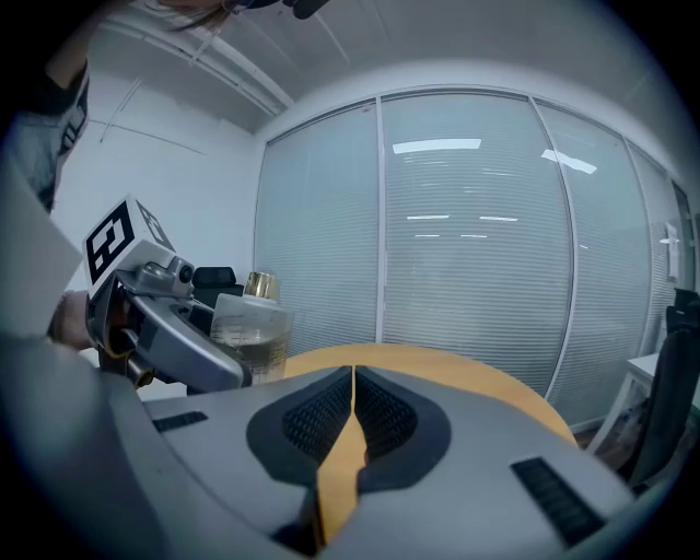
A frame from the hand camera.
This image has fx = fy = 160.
more remote of the container at pixel (249, 334) and the point at (223, 207): the point at (223, 207)
spatial distance the container at pixel (249, 334) to the point at (429, 198): 94.4 cm
more remote of the point at (252, 158) and the point at (290, 258): the point at (252, 158)
